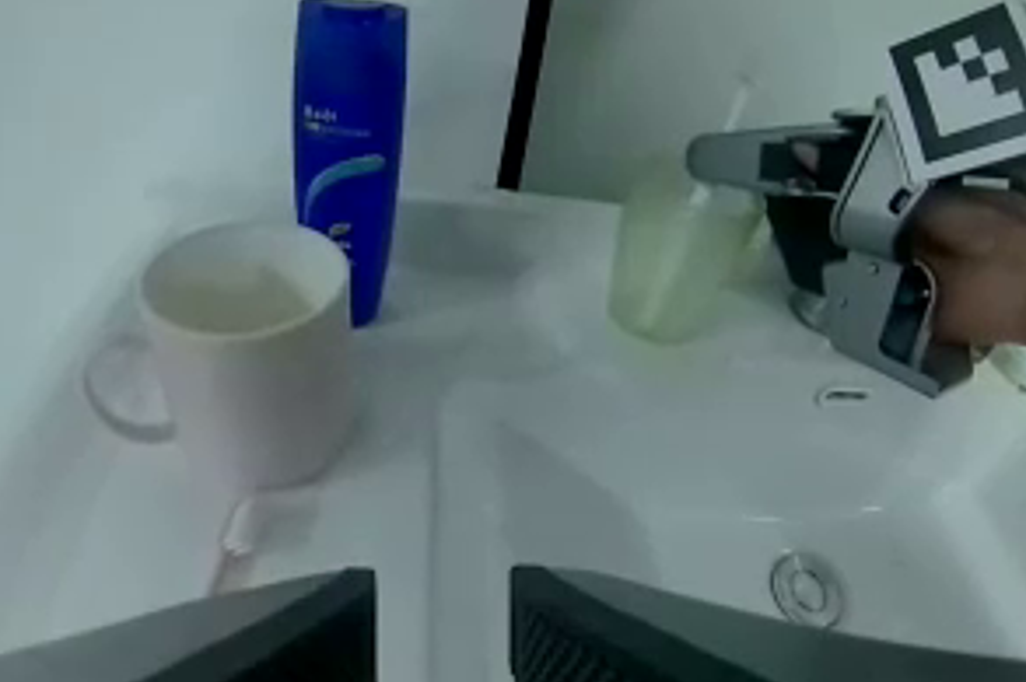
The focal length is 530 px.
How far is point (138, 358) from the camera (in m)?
0.269
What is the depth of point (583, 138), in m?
0.481
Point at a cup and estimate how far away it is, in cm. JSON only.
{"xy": [246, 309], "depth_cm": 23.8}
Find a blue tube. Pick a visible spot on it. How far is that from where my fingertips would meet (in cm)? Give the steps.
Where the fingertips would meet: at (477, 555), depth: about 11.0 cm
Blue tube: at (348, 134), depth: about 24.3 cm
Forward = object depth - fingertip depth = 24.3 - 11.0 = 13.3 cm
Right of the fingertips: about -5.3 cm
Down from the fingertips: about -13.9 cm
Total distance = sqrt(forward^2 + right^2 + down^2) = sqrt(13.3^2 + (-5.3)^2 + (-13.9)^2) = 20.0 cm
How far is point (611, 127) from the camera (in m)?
0.473
